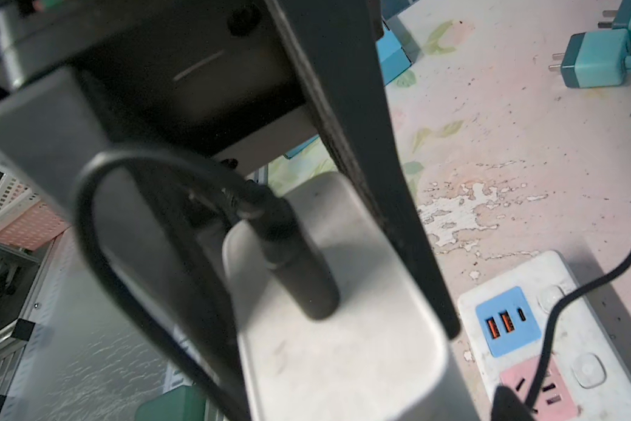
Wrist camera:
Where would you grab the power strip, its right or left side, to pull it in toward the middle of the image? left
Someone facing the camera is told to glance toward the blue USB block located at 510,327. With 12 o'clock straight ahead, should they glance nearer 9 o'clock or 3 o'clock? 9 o'clock
